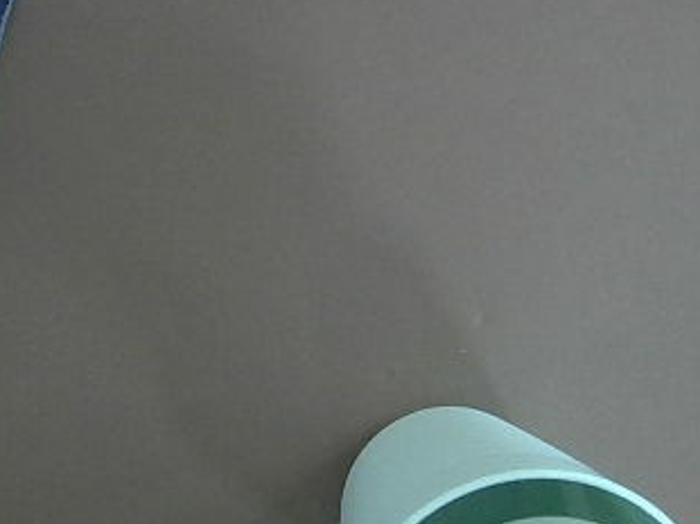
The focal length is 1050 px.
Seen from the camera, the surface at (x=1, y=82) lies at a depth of 26 cm.
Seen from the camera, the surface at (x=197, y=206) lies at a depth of 27 cm.
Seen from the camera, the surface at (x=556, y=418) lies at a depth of 29 cm.
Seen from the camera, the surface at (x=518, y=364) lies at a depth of 29 cm.
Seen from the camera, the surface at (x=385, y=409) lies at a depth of 28 cm.
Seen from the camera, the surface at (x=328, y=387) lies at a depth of 28 cm.
